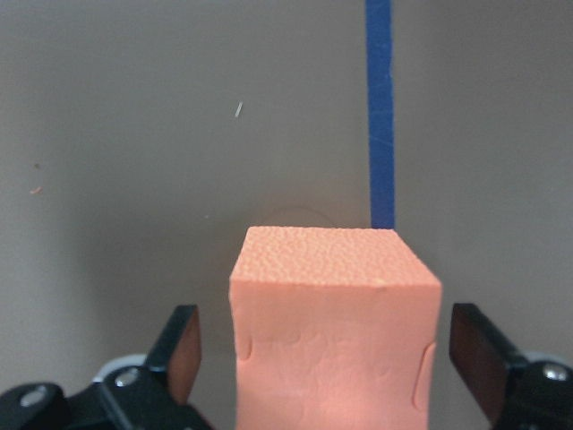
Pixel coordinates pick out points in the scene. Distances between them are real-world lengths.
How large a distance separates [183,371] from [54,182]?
9.7 centimetres

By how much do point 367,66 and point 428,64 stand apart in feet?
0.076

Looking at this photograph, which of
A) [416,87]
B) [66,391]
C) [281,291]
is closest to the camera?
[281,291]

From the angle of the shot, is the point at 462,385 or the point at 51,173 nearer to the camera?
the point at 51,173

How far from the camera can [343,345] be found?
0.382ft

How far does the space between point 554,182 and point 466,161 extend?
0.037 meters

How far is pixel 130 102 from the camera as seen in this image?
0.527 feet

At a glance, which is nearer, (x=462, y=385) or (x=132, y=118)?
(x=132, y=118)

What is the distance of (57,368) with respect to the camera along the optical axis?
0.609 feet

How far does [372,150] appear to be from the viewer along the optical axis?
0.165 meters

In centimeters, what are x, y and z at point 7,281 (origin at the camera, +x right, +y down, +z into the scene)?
(-12.1, 2.9, 17.6)

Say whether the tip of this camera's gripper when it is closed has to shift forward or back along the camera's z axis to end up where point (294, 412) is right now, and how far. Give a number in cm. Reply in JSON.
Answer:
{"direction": "back", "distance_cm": 3.9}

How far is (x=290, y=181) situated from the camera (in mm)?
168

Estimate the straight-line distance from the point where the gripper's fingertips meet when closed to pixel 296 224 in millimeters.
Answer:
38

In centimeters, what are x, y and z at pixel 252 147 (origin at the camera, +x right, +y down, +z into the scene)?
(-1.6, -2.6, 16.5)

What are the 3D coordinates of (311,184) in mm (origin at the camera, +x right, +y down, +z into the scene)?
(7, -12, 168)

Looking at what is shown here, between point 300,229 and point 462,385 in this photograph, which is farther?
point 462,385

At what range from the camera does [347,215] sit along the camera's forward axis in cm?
17.1

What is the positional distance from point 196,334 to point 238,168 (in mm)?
65

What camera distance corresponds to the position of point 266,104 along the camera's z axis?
0.161 m

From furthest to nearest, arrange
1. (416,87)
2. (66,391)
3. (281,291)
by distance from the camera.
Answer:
(66,391), (416,87), (281,291)

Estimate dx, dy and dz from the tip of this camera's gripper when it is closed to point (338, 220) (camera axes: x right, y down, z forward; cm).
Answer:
(0.7, -3.6, 1.2)

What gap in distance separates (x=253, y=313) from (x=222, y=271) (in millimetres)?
64

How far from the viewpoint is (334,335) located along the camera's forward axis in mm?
116

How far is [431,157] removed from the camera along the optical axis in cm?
16.6

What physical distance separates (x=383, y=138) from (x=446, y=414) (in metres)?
0.130

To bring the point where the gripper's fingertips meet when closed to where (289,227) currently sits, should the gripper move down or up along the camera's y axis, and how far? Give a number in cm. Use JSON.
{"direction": "up", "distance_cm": 3.3}
